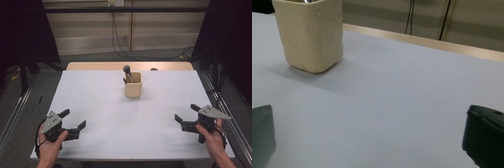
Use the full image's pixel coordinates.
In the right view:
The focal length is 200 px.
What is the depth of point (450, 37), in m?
1.38
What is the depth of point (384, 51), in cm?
38.2
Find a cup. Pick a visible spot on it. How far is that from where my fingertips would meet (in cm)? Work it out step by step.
Where the fingertips would meet: pixel (366, 110), depth: about 11.2 cm
Cup: pixel (311, 30), depth: about 27.2 cm
Forward = object depth - fingertip depth = 27.2 - 11.2 = 16.0 cm
Right of the fingertips: about -6.3 cm
Down from the fingertips: about -9.9 cm
Distance = sqrt(forward^2 + right^2 + down^2) = sqrt(16.0^2 + (-6.3)^2 + (-9.9)^2) = 19.8 cm
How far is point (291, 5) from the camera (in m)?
0.26
